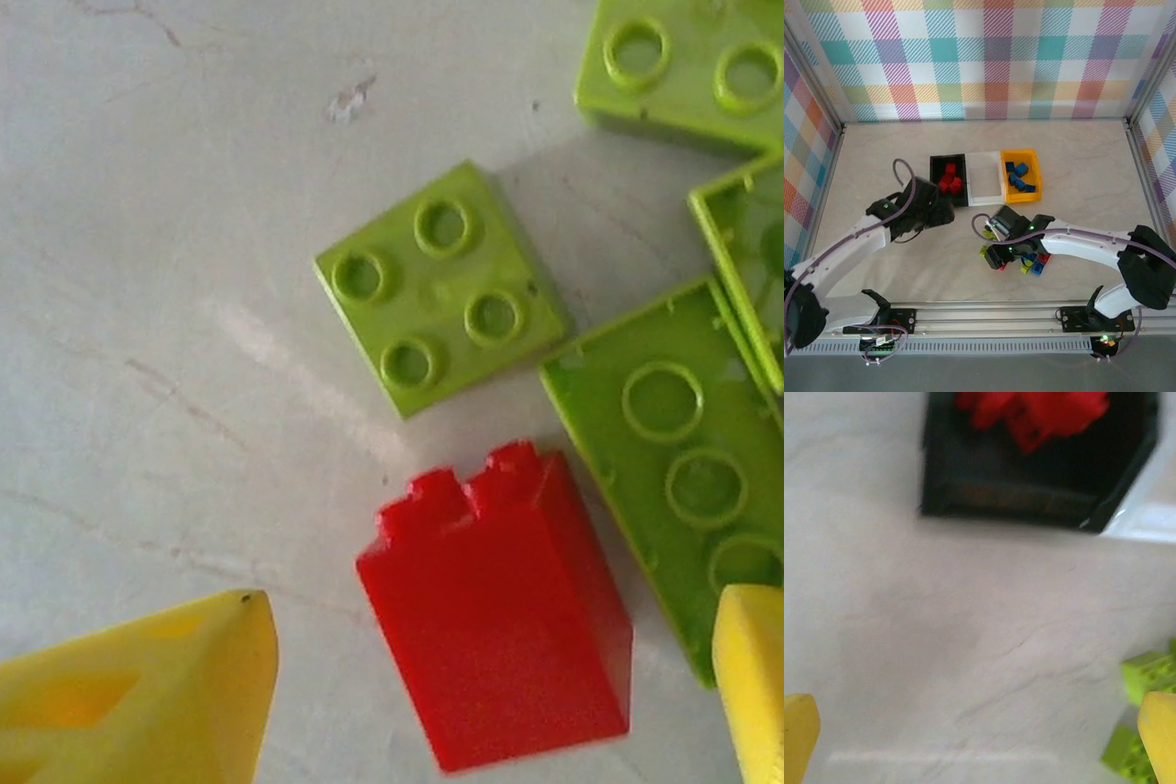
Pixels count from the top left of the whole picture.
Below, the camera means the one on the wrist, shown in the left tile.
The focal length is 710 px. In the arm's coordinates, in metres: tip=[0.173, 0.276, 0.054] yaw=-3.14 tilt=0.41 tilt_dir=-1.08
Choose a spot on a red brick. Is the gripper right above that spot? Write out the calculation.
Red brick: pixel (499, 645)
Going straight down, the gripper lands at: (508, 585)
Offset right in the picture ≈ -0.002 m
Offset up in the picture ≈ -0.009 m
Picture right, in the arm's axes = (cos(yaw), sin(yaw)) = (cos(-3.14), sin(-3.14)) = (-1.000, -0.002)
Picture up, in the arm's axes = (-sin(yaw), cos(yaw)) = (0.002, -1.000)
Move = offset right × picture right + offset up × picture up = -0.002 × (-1.000, -0.002) + (-0.009) × (0.002, -1.000) = (0.002, 0.009) m
Target = tip + move = (0.173, 0.276) + (0.002, 0.009) = (0.175, 0.285) m
Length of the move = √(0.002² + 0.009²) = 0.009 m
Lined up (within 0.02 m)? 0.009 < 0.02, so yes
